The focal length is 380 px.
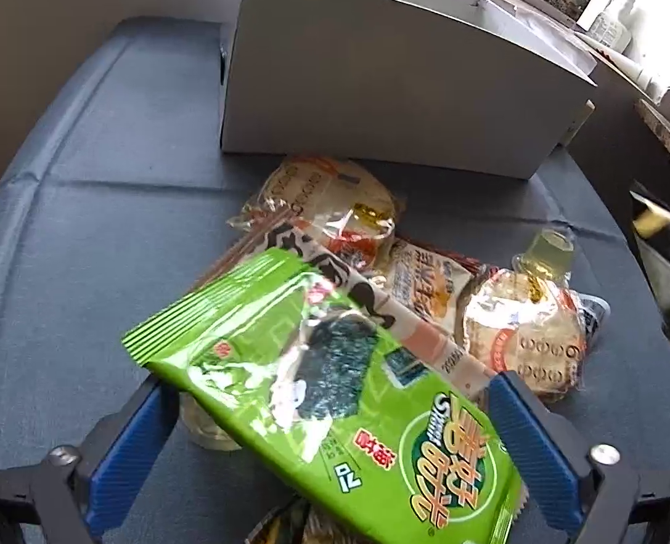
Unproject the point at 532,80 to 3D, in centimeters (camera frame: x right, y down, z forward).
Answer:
(14.5, -14.0, 22.5)

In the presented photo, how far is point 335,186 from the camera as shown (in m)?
0.208

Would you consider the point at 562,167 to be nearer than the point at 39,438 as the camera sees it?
No

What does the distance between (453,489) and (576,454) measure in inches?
2.08

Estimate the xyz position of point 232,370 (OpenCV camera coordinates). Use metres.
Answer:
(-0.030, 0.029, 0.105)

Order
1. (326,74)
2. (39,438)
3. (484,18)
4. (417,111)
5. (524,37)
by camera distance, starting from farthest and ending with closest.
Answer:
(484,18), (524,37), (417,111), (326,74), (39,438)

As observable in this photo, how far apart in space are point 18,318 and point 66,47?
419 millimetres

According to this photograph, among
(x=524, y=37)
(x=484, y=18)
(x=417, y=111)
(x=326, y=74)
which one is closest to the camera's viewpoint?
(x=326, y=74)

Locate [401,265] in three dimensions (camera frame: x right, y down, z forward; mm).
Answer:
(35, -3, 196)

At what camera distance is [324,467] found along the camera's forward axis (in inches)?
3.75

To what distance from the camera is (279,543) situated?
0.099 metres

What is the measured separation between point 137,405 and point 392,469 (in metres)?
0.076

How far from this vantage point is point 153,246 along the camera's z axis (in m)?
0.179

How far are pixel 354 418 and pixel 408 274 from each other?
10.0 cm

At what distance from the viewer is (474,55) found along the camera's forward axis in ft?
0.664

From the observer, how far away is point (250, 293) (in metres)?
0.127

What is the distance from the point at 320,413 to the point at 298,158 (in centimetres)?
16.1

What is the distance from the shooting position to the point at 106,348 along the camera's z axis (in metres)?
0.144

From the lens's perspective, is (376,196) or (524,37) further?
(524,37)

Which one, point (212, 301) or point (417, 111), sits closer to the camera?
point (212, 301)

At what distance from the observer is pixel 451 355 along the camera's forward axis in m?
0.155

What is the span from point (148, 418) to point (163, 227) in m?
0.125

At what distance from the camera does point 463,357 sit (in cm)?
15.5
